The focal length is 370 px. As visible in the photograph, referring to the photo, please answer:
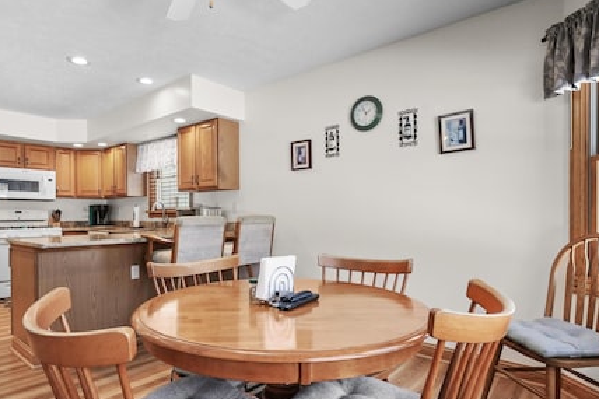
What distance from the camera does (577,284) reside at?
2110 millimetres

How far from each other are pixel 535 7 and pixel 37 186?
19.1 ft

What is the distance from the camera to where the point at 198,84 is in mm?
3682

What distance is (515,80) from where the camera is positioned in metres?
2.52

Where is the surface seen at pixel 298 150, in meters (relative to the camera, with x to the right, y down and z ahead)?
(-0.02, -0.48, 3.67)

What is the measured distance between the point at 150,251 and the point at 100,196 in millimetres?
3211

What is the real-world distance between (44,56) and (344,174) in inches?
110

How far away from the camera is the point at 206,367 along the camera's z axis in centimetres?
94

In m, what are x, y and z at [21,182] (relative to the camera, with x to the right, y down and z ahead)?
(-3.82, -0.23, 4.84)

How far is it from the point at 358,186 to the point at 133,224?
3629 mm

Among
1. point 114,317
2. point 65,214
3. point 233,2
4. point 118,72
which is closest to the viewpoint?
point 233,2

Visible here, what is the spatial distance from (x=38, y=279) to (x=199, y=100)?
7.04 feet

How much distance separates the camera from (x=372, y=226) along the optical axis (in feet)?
10.3

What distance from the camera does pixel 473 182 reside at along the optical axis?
2.66m

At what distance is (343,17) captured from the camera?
2.67 m

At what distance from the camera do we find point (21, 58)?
3.09 metres

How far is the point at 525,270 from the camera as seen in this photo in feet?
8.01

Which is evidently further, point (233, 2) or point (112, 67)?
point (112, 67)

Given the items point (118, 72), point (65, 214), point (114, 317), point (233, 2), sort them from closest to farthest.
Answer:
point (233, 2), point (114, 317), point (118, 72), point (65, 214)

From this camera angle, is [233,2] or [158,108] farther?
[158,108]

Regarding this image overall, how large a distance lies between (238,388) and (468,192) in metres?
2.11

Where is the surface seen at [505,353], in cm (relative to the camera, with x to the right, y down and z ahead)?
(140, 106, 258)

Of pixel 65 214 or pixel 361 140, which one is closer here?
pixel 361 140
